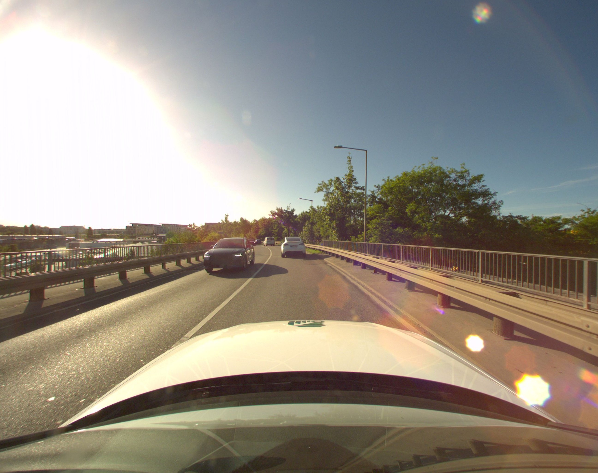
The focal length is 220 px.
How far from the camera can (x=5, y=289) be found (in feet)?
15.1

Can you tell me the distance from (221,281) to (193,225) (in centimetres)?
6654

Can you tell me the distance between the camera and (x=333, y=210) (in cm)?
2567

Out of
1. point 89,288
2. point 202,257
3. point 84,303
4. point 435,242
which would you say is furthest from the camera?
point 202,257

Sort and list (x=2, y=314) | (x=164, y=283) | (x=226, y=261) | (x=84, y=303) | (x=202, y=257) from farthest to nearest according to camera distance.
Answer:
(x=202, y=257) > (x=226, y=261) > (x=164, y=283) > (x=84, y=303) > (x=2, y=314)

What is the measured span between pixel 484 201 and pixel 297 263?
15941mm

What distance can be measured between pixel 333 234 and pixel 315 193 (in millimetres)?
8217

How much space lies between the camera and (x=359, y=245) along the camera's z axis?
18.6 metres

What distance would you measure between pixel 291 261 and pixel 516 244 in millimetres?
15991

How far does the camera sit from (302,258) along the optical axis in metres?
16.7

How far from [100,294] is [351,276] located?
302 inches

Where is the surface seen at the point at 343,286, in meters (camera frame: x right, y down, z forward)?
(1.22, 1.51, 6.75)

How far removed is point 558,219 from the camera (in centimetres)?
2322

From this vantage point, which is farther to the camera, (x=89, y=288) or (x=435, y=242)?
(x=435, y=242)

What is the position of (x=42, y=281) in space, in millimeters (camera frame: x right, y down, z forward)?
(-6143, 1068, 5273)

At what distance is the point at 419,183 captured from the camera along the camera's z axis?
18.5 m

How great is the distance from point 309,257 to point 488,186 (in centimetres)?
1531

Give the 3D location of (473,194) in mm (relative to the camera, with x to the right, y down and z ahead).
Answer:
(13353, -3169, 17566)

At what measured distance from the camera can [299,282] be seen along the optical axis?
7438 millimetres

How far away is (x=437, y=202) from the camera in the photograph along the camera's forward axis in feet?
55.9

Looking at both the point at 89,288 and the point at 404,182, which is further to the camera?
the point at 404,182

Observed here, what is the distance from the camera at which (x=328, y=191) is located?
31520 mm

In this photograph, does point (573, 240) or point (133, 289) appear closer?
point (133, 289)
